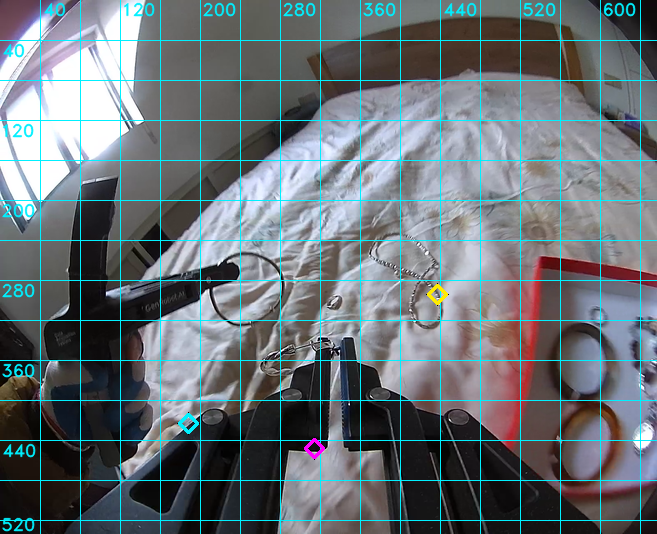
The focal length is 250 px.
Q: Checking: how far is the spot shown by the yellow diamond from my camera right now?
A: ~10.2 in.
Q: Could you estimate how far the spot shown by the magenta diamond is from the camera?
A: ~2.6 in.
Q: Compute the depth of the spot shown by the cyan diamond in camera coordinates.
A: ~8.8 in.
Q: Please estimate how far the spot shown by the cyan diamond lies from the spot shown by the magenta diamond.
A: ~9.9 in.
